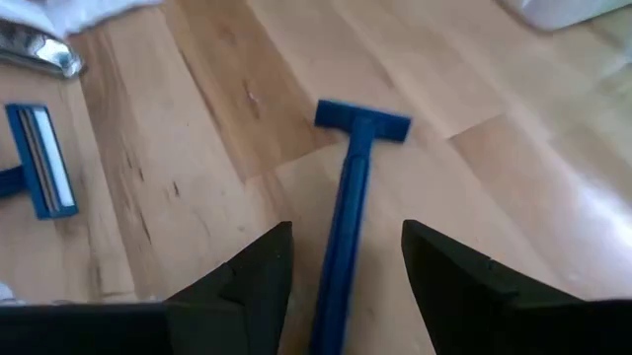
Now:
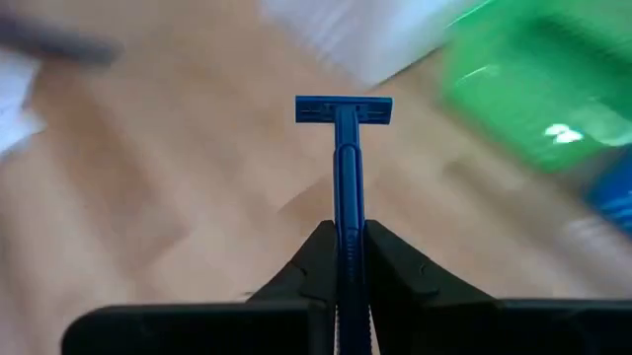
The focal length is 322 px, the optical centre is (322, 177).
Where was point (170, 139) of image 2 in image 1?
[310, 31]
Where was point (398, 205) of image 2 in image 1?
[600, 167]
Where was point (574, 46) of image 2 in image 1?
out of view
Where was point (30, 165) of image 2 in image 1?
[146, 23]
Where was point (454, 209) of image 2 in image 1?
out of view
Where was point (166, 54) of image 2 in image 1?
out of view
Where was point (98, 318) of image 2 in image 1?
on the gripper
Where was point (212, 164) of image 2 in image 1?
[361, 68]
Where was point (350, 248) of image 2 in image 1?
on the gripper
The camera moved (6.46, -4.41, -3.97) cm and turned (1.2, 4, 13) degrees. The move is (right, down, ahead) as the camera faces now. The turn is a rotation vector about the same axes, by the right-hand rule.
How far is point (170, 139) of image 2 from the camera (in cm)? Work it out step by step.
Same point in image 1: (310, 31)
Lens distortion: small
Without the rotation = (310, 31) rotated by (-1.2, -4, -13) degrees = (256, 47)
Shift in y = 47 - 139 = -92 px
Pixels from centre = 47 - 177 = -130 px
Depth = (focal length · move down - pixels from centre · move ahead) / shift = (322 · (-4.41) - (-130) · (-3.97)) / (-92) = (-1420.02 - 516.1) / (-92) = -1936.12 / (-92) = 21.0 cm
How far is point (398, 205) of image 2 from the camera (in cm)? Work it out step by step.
Same point in image 1: (600, 167)
Lens distortion: small
Without the rotation = (600, 167) rotated by (-1.2, -4, -13) degrees = (555, 118)
Shift in x = 555 - 398 = 157 px
Pixels from centre = 555 - 322 = 233 px
Depth = (focal length · move right - pixels from centre · move ahead) / shift = (322 · 6.46 - 233 · (-3.97)) / 157 = (2080.12 - (-925.01)) / 157 = 3005.13 / 157 = 19.1 cm
